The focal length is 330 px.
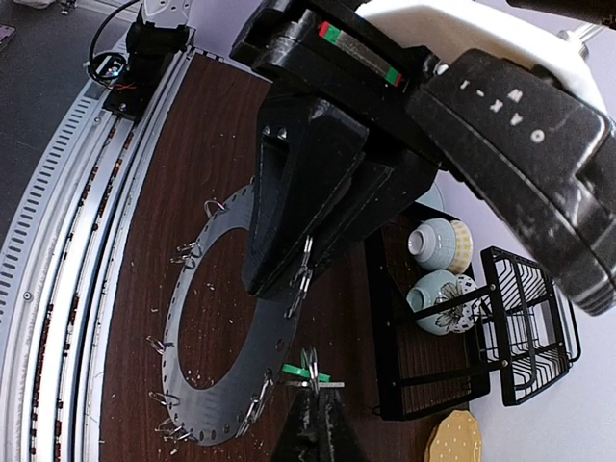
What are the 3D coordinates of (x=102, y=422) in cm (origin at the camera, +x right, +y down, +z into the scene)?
(-23.3, 21.6, 26.6)

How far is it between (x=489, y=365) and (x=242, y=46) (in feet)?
1.314

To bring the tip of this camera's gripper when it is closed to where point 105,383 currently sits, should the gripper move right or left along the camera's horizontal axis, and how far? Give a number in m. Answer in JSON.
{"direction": "left", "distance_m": 0.235}

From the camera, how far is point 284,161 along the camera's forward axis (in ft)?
0.420

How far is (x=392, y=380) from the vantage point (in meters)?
0.449

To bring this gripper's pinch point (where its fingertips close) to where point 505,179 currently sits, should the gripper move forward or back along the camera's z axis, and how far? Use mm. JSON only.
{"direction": "back", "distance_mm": 52}

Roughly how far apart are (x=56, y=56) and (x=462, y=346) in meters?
0.995

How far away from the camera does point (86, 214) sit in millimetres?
352

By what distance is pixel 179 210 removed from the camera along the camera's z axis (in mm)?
432

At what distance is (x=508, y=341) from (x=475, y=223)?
0.483 metres

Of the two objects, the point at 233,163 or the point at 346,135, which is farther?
the point at 233,163

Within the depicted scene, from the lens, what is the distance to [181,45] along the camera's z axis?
408mm

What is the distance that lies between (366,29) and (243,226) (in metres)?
0.114

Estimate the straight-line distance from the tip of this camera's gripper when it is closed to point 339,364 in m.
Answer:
0.411

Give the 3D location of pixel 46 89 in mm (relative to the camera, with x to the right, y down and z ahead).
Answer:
(-418, -218, 362)

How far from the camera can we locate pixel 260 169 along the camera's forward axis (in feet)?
0.427

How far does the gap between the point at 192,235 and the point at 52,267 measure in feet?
0.648

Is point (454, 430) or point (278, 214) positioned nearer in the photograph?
point (278, 214)

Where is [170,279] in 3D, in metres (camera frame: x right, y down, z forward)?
(-0.181, 0.065, 0.388)

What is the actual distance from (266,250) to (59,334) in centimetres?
33.6

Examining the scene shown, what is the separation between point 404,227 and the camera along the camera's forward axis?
69.0cm

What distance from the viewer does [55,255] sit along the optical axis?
0.308 meters

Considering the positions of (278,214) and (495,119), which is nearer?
(495,119)

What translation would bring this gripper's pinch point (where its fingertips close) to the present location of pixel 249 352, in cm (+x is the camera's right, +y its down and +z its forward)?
(-2.5, -0.8, 2.4)

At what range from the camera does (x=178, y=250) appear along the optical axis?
0.409 metres

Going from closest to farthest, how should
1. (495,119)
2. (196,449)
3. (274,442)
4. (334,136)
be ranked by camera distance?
(495,119) → (334,136) → (196,449) → (274,442)

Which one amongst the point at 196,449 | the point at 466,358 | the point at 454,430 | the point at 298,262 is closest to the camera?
the point at 298,262
